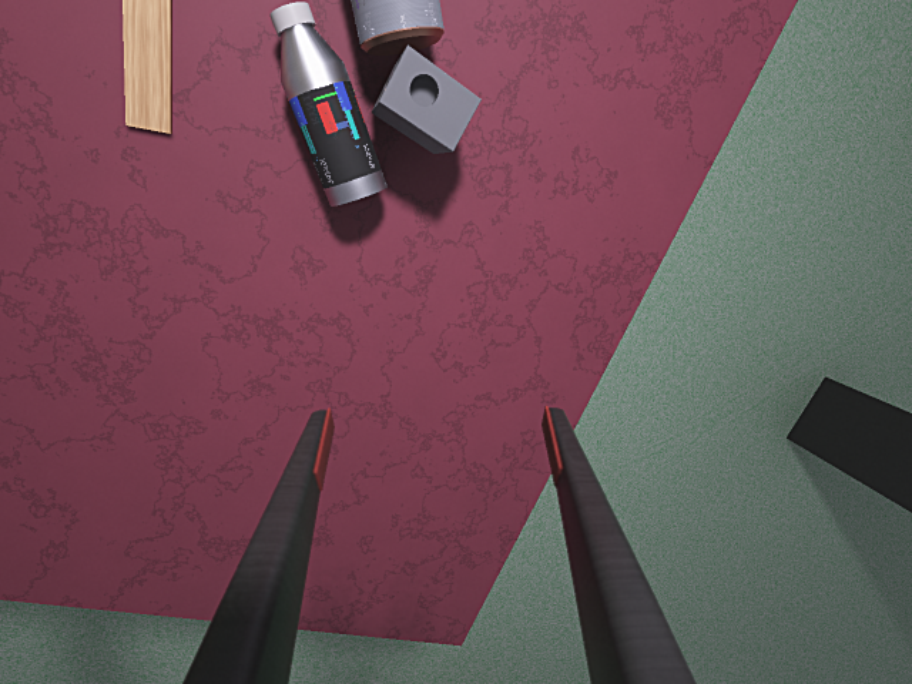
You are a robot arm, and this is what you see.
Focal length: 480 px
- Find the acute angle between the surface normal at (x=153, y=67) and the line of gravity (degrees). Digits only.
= 0
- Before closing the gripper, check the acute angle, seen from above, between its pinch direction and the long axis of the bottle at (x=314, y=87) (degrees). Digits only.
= 72
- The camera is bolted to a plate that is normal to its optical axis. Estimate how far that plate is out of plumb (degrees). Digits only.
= 66
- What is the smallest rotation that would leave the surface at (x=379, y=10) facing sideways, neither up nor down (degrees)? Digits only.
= 57
